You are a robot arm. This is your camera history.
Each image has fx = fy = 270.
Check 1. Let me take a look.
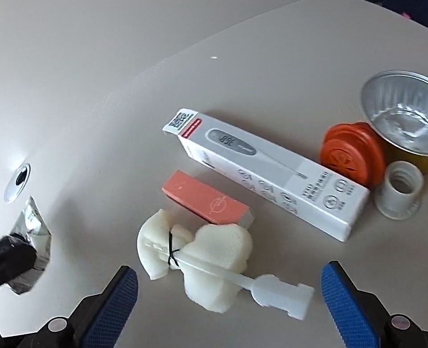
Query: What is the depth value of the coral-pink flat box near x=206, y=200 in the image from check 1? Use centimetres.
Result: 17.5 cm
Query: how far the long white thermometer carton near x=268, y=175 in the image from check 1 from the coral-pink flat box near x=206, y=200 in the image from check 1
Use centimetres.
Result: 4.3 cm
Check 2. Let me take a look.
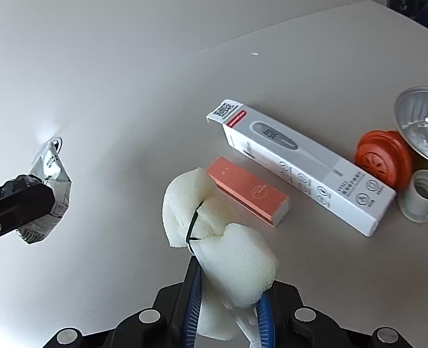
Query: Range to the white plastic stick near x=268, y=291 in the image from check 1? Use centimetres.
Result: 12.6 cm
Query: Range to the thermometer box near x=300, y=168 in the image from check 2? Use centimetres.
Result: 17.4 cm
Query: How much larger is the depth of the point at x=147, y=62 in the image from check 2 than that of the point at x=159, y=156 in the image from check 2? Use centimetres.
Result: 8.7 cm
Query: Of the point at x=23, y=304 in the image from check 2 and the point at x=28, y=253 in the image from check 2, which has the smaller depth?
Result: the point at x=23, y=304 in the image from check 2
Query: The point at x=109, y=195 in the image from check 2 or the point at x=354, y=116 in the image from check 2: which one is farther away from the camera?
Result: the point at x=109, y=195 in the image from check 2
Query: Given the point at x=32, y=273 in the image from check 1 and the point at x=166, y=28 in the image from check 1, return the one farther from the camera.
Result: the point at x=166, y=28 in the image from check 1
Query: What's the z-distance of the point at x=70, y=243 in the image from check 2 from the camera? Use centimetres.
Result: 23.6 cm
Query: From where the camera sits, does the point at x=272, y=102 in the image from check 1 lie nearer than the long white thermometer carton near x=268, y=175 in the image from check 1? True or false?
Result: false
